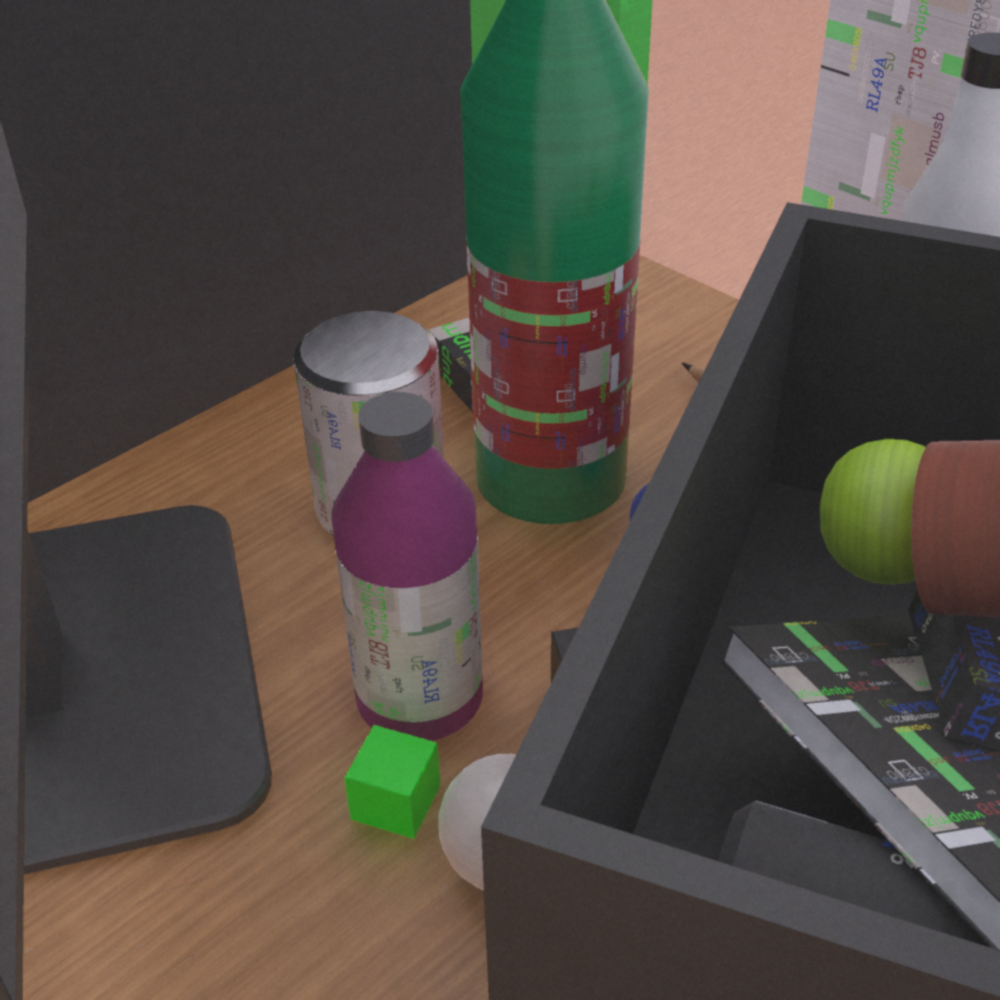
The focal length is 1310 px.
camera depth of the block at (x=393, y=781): 55.8 centimeters
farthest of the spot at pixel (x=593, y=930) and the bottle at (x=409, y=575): the bottle at (x=409, y=575)
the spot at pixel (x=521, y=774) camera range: 38.7 centimeters
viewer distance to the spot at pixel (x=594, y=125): 58.0 centimeters
